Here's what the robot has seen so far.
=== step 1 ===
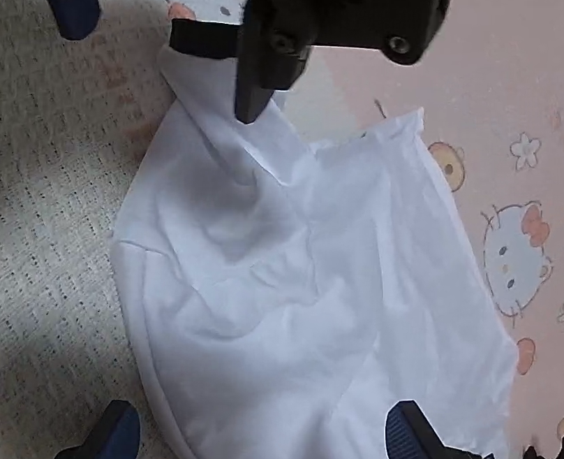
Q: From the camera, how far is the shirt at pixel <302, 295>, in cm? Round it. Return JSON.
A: {"result_cm": 18}
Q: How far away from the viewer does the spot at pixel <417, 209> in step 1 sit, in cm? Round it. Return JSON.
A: {"result_cm": 41}
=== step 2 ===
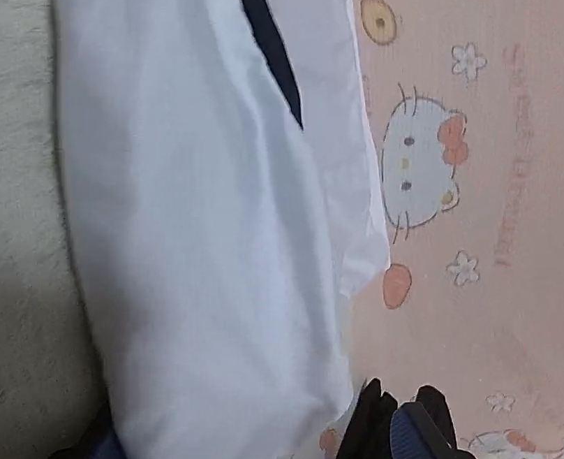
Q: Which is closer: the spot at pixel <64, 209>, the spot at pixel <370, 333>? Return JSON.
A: {"result": "spot at pixel <64, 209>"}
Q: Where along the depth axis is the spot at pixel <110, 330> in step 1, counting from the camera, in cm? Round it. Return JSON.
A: {"result_cm": 12}
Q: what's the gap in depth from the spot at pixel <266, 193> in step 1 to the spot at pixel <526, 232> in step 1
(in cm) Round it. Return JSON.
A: {"result_cm": 38}
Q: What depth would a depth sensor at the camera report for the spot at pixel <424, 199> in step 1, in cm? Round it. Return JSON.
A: {"result_cm": 45}
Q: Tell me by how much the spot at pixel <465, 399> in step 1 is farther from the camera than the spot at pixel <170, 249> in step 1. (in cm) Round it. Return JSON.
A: {"result_cm": 18}
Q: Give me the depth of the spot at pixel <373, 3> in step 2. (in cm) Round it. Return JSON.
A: {"result_cm": 46}
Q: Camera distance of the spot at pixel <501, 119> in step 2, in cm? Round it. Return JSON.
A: {"result_cm": 53}
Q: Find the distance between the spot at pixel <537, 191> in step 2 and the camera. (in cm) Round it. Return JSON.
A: {"result_cm": 55}
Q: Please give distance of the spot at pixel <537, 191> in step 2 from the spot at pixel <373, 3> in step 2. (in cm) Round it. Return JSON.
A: {"result_cm": 35}
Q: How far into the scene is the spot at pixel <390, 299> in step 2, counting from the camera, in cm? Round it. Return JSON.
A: {"result_cm": 59}
